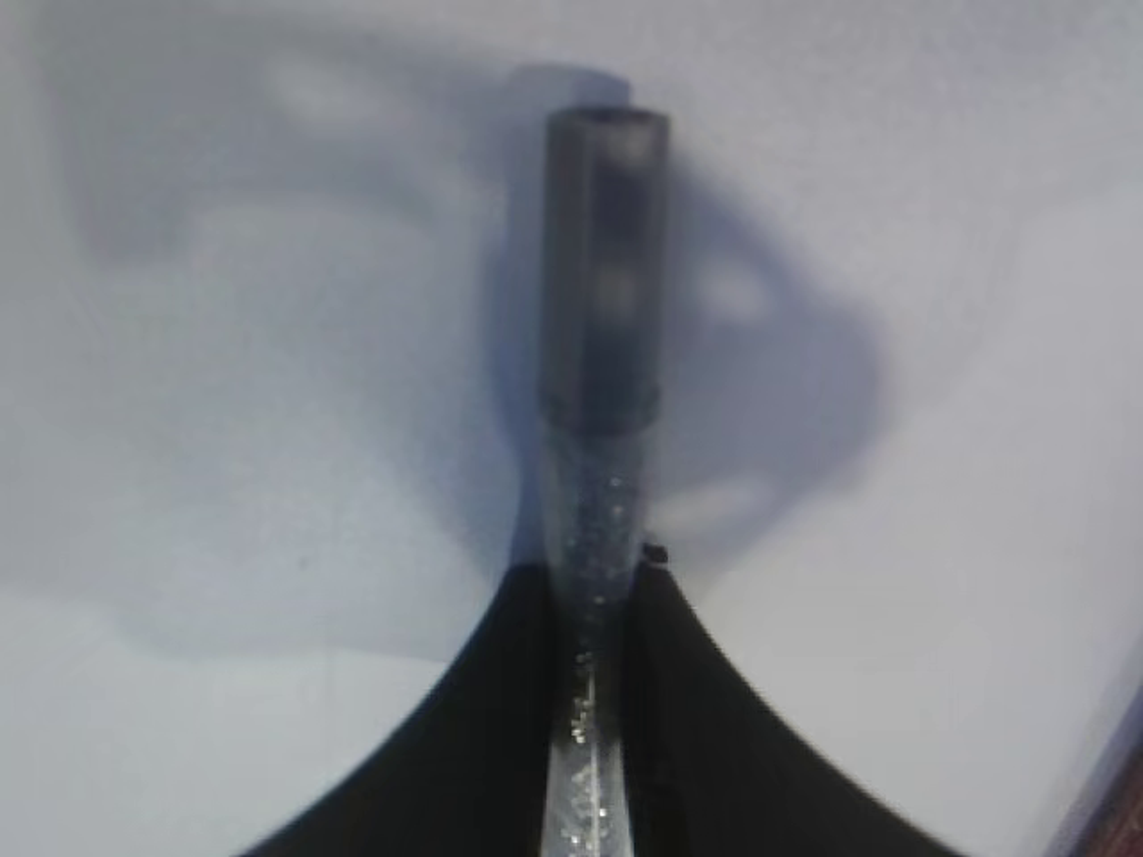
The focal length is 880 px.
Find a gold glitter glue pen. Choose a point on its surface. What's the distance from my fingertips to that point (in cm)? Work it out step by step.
Where the fingertips would meet: pixel (589, 630), depth: about 12.0 cm
Gold glitter glue pen: pixel (604, 206), depth: about 9.2 cm
Ahead = object depth - fingertip depth = 9.2 - 12.0 = -2.8 cm
Right of the fingertips: about 0.1 cm
Down from the fingertips: about -5.2 cm
Total distance = sqrt(ahead^2 + right^2 + down^2) = sqrt((-2.8)^2 + 0.1^2 + (-5.2)^2) = 5.9 cm
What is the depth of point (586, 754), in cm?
11.6
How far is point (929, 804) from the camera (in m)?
0.143
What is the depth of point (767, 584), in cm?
12.0
